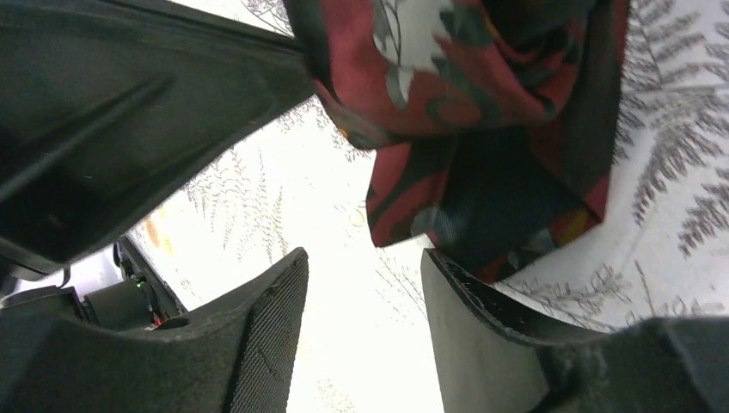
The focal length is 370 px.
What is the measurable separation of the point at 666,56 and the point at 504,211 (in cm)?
5.5

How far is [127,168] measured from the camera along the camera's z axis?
0.095m

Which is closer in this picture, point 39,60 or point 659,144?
point 39,60

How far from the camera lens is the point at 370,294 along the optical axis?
7.25 inches

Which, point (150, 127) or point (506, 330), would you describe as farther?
point (150, 127)

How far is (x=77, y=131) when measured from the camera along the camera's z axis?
8.2 centimetres

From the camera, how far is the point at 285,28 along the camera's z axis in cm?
17.6

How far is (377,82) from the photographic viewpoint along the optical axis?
85 mm

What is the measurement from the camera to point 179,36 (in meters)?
0.079

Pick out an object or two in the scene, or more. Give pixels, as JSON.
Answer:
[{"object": "tie", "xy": [481, 103]}]

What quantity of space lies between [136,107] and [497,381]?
0.097 m

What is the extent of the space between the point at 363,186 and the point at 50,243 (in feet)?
0.362

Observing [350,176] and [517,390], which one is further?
[350,176]

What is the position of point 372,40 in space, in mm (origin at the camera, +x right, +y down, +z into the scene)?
(1, -37, 80)

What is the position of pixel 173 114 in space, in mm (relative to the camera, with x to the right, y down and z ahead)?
(-48, -24, 91)

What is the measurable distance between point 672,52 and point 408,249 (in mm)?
106

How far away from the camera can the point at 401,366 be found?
182 millimetres

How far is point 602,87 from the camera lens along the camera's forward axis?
3.74 inches
